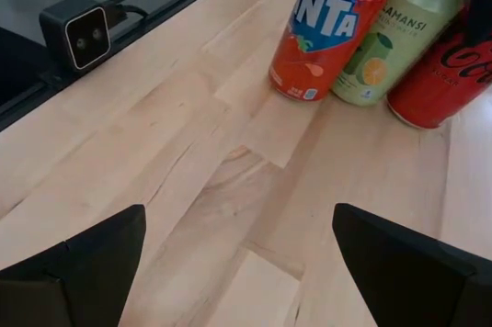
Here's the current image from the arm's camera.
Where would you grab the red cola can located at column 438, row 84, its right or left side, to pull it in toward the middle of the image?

Left

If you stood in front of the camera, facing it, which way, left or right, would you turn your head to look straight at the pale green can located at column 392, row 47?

Left

